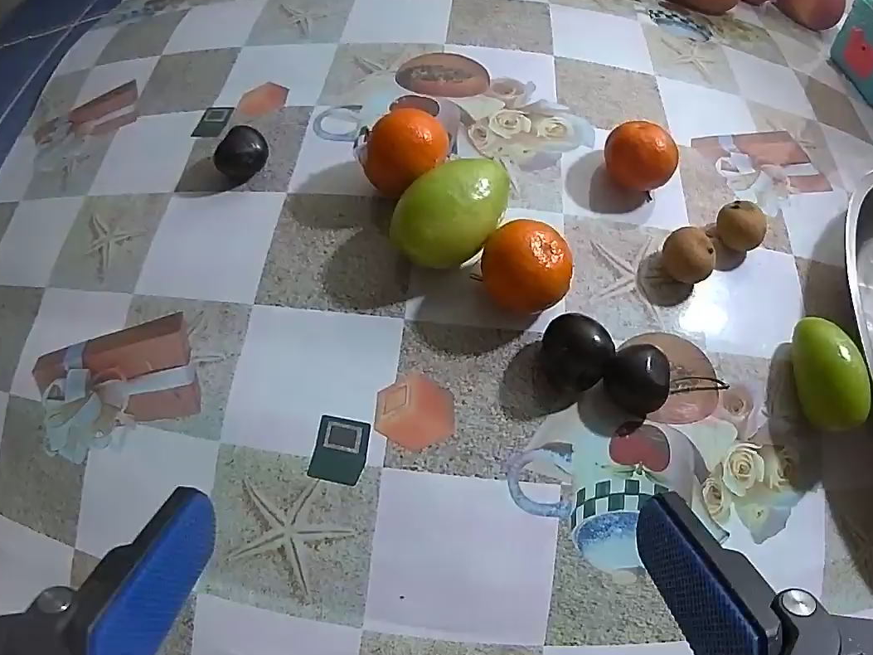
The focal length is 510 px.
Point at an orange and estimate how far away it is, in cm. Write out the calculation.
Pixel: (526, 258)
Endpoints: (519, 313), (534, 220)
Apparent size = sqrt((534 - 519)**2 + (313 - 220)**2) = 94 px
Physical size ~ 3.6 cm
Depth = focal length * physical size / apparent size = 510 * 3.6 / 94 = 19.5 cm
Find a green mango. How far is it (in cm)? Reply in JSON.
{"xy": [829, 366], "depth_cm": 16.4}
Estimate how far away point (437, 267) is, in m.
0.217
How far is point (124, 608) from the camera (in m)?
0.065
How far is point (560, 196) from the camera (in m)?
0.230
